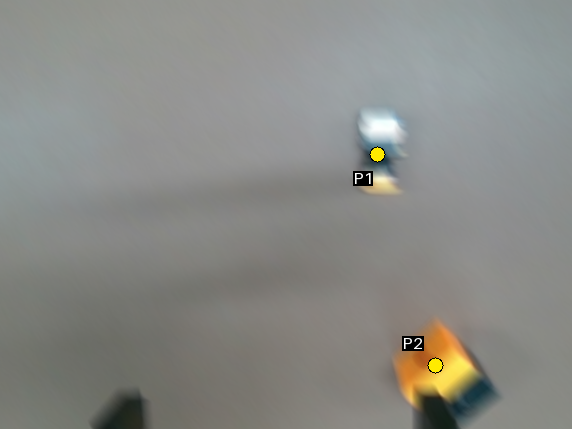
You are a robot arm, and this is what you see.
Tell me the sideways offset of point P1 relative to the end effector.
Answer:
right by 0.082 m
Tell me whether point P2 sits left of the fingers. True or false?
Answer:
false
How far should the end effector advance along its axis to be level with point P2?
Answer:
approximately 0.293 m
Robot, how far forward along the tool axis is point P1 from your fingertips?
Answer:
approximately 0.330 m
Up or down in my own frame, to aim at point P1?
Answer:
up
